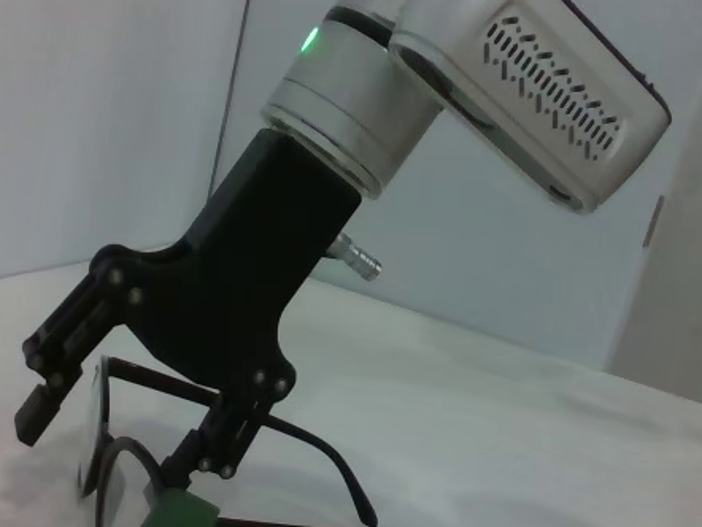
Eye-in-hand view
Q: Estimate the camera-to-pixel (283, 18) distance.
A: 0.865m
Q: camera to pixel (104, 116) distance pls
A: 0.715m
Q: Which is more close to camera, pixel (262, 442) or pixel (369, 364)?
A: pixel (262, 442)
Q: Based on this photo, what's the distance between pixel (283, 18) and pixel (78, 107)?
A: 0.249m
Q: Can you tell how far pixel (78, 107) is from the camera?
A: 0.683m
